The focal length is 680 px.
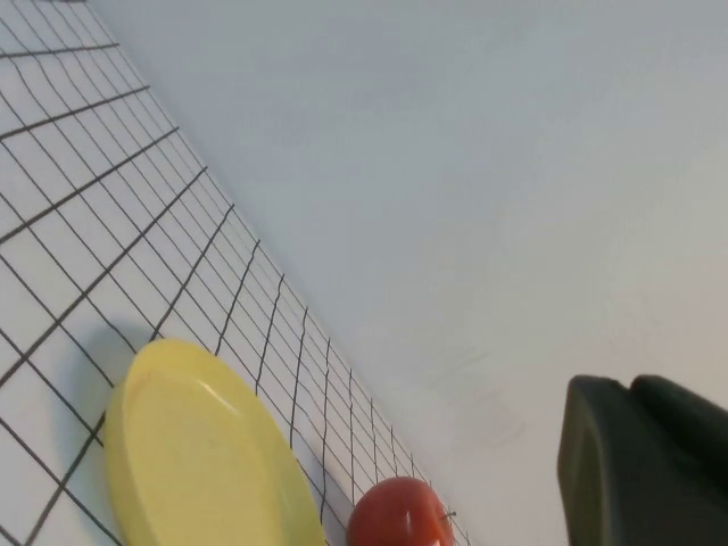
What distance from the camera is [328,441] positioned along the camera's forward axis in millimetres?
601

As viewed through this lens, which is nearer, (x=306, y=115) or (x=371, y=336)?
(x=306, y=115)

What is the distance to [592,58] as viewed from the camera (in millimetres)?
690

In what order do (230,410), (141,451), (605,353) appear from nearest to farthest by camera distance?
(141,451) < (230,410) < (605,353)

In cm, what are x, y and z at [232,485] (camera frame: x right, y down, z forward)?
(-7.5, 12.1, 41.0)

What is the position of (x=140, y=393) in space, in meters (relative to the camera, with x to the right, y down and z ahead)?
(-0.118, 0.060, 0.374)

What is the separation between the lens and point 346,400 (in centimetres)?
71.9

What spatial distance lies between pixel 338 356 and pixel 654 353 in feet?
1.21

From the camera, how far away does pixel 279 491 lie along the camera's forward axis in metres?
0.45

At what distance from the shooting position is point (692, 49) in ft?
2.25

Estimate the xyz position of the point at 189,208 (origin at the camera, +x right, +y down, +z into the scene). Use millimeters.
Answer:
(-151, -66, 613)

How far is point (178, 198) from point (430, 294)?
1.036 feet

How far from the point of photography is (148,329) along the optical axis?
1.398 feet

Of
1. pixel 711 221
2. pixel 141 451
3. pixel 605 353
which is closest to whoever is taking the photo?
pixel 141 451

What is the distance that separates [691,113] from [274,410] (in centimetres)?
51.7

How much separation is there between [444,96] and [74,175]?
0.39 metres

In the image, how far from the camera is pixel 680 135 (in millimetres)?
715

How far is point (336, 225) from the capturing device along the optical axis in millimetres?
761

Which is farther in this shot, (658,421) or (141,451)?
(141,451)

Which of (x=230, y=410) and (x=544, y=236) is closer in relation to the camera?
(x=230, y=410)

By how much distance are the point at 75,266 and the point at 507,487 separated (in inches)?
26.09

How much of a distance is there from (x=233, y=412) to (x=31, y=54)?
29.5 centimetres

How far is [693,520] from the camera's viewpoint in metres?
0.08
